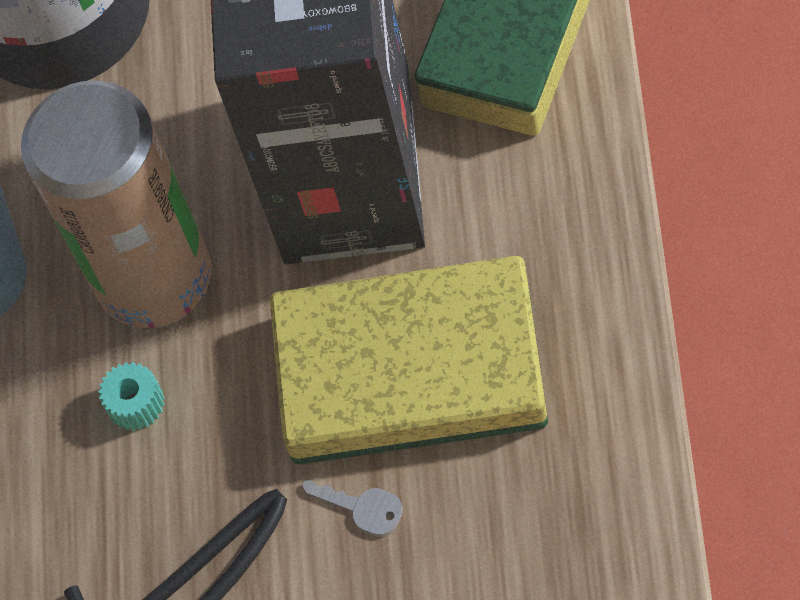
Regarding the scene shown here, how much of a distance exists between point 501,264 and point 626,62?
0.410ft

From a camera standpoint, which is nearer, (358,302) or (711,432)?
(358,302)

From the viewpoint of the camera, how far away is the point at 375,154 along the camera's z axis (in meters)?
1.041

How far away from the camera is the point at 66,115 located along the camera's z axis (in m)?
1.015

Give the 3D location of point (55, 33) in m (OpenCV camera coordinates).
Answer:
(-0.153, -0.118, 1.137)

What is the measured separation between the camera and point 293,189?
1063mm

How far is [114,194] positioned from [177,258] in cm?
7.7

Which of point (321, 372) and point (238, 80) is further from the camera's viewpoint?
point (321, 372)

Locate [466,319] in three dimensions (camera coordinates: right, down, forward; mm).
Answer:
(28, 8, 1078)

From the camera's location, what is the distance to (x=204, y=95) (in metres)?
1.168

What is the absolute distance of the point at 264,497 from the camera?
3.526ft

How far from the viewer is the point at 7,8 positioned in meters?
1.115

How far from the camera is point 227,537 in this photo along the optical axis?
1070 mm

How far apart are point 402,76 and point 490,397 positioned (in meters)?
0.150

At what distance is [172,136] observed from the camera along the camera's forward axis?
3.808 ft

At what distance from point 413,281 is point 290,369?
0.065 metres

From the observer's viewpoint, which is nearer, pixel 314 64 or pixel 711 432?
pixel 314 64
